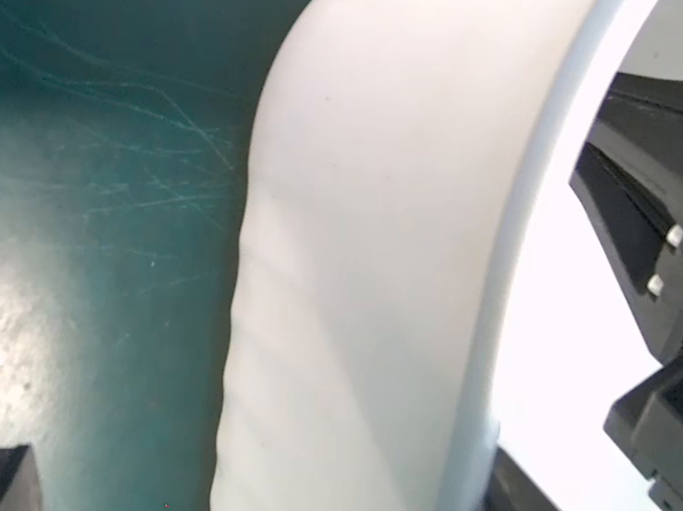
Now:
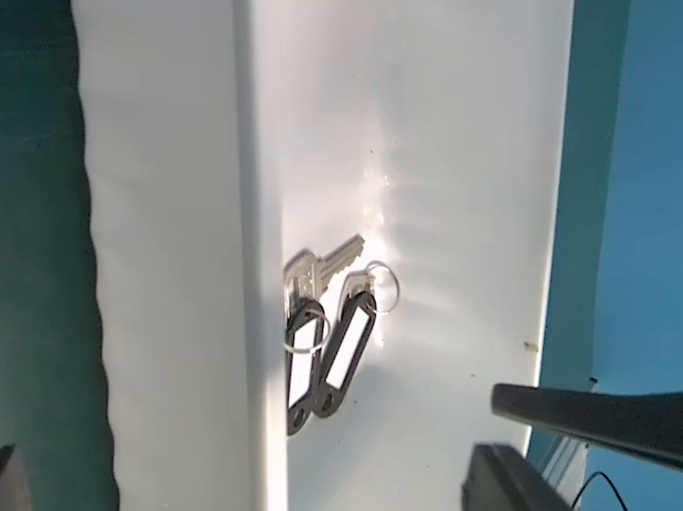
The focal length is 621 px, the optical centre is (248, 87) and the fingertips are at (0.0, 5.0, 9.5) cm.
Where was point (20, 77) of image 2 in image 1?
[185, 221]
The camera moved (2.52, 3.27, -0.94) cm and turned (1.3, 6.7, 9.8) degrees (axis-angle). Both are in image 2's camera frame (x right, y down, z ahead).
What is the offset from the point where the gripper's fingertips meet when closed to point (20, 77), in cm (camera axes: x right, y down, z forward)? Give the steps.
Match in image 1: (185, 221)
Lens distortion: small
With the camera's turn undone = (185, 221) rotated by (-1.3, -6.7, -9.8) degrees = (136, 253)
Parallax in y = 253 - 77 = 176 px
Pixels from centre = 253 - 87 = 166 px
Depth = (focal length * move down - pixels from centre * move ahead) / parallax = (621 * 3.27 - 166 * (-0.94)) / 176 = (2030.67 - (-156.04)) / 176 = 2186.71 / 176 = 12.4 cm
Right of the camera = (x - centre x) * depth / focal length = (20 - 248) * 12.4 / 621 = -4.6 cm
Down from the camera = (y - centre y) * depth / focal length = (77 - 87) * 12.4 / 621 = -0.2 cm
From the fingertips = (right, down, depth) - fingertips = (-4.6, -0.2, 12.4) - (0.0, 5.0, 9.5) = (-4.6, -5.2, 2.9) cm
Would the fingertips close on that exact spot? no
